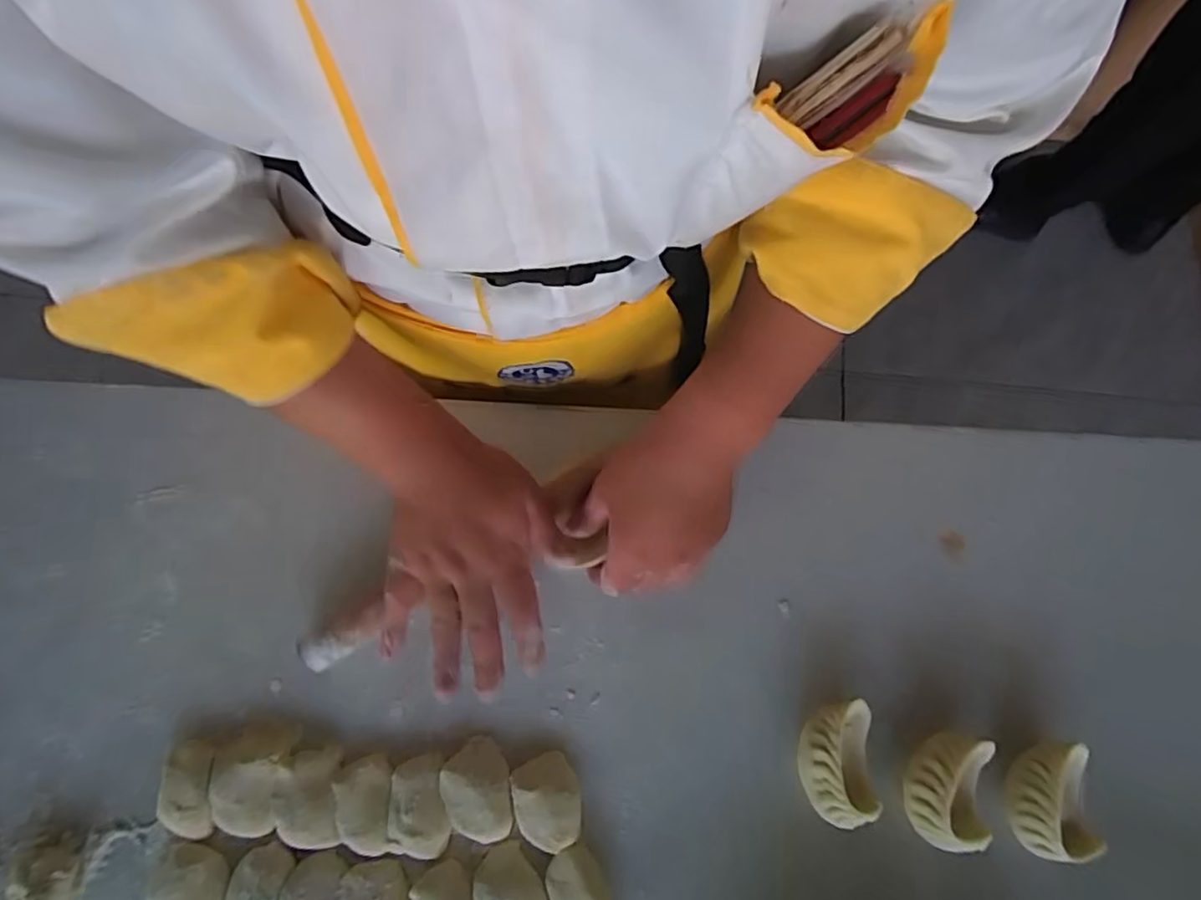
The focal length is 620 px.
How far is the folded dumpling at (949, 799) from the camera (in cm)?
37.0
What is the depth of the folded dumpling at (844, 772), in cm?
37.9
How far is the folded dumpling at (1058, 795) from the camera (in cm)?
36.7
